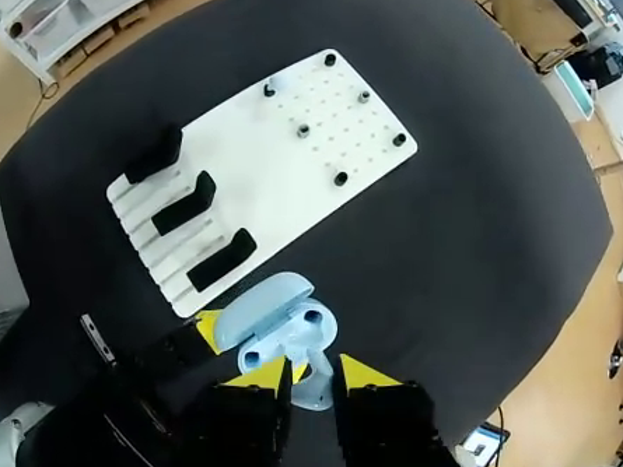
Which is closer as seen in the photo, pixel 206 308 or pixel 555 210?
pixel 206 308

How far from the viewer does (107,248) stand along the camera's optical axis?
0.251 metres

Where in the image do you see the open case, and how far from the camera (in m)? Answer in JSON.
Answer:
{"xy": [280, 322], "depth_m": 0.125}

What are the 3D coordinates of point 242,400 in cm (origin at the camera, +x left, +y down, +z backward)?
(2.1, 4.9, -7.6)

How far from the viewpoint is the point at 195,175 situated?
0.264 metres

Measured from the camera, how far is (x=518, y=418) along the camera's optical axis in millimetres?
957

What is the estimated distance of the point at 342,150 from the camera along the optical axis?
11.24 inches

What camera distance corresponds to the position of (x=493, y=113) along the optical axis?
33.0 cm

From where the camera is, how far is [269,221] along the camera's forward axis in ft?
0.883

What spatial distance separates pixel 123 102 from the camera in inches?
10.62

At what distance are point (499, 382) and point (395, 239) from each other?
242 mm

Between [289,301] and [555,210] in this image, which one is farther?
[555,210]

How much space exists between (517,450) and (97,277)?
1.838m

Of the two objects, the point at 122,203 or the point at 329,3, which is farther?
the point at 329,3

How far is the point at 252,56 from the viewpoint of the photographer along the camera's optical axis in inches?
11.51

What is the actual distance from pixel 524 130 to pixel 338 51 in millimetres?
290

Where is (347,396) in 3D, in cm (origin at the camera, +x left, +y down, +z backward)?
(-1.1, 4.8, -7.8)

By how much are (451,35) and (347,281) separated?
397 mm

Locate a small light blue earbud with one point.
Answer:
[310, 385]
